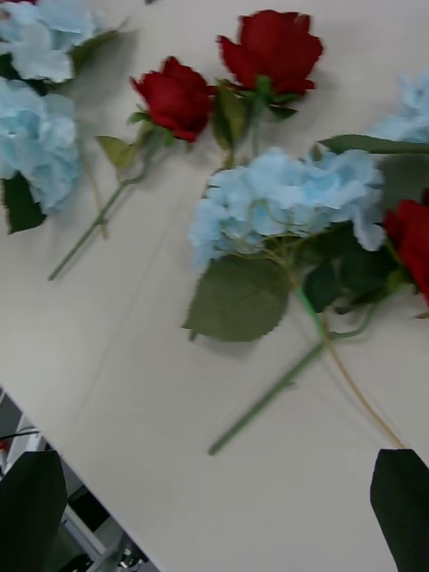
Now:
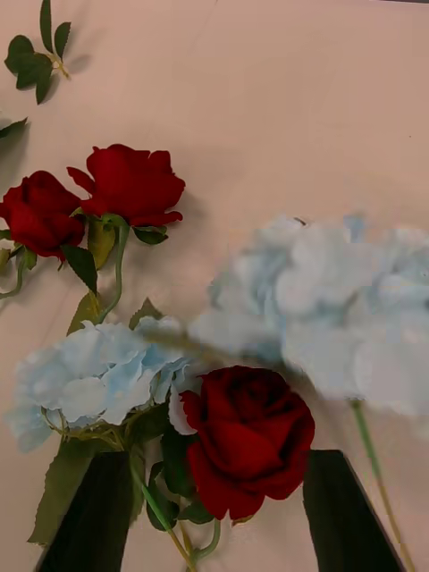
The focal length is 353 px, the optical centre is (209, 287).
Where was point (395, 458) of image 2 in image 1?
out of view
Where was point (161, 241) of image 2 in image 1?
[289, 116]
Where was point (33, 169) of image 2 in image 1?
[148, 68]
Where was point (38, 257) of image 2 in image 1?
[161, 147]
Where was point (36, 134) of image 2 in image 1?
[147, 35]
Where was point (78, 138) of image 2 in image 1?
[194, 33]
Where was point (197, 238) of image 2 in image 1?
[328, 108]
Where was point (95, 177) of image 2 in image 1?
[247, 42]
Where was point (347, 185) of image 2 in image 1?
out of view
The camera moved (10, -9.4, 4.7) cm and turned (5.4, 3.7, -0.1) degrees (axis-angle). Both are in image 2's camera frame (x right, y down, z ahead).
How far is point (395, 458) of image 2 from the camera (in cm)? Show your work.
In image 1: out of view, so can't triangulate
Estimated depth ≈ 21.8 cm
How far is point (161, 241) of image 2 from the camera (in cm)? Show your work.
In image 1: (289, 116)
Lens distortion: small
Corrected for the turn = (289, 116) rotated by (-5.4, -3.7, 0.1) degrees = (263, 157)
Shift in x = 263 - 161 = 102 px
Pixels from centre = 263 - 209 = 54 px
Depth = (focal length · move right - pixels from centre · move ahead) / shift = (353 · 10 - 54 · 4.7) / 102 = (3530 - 253.8) / 102 = 3276.2 / 102 = 32.1 cm
